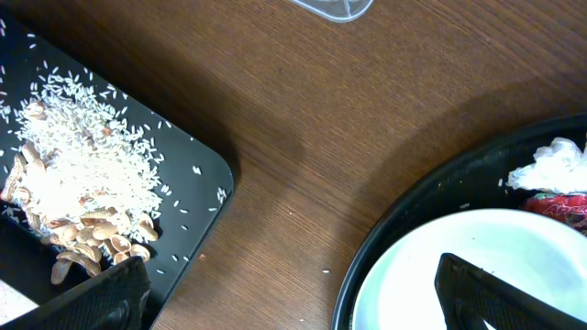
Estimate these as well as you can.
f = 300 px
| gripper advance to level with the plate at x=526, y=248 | 9.7 cm. |
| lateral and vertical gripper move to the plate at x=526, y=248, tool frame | 17.1 cm right; 7.7 cm down. |
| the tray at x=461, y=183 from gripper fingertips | 17.3 cm. |
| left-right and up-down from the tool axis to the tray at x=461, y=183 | 12.3 cm right; 3.5 cm down. |
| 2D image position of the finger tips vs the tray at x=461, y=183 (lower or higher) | Lower. |
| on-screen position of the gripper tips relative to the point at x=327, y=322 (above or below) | Above. |
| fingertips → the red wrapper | 21.2 cm. |
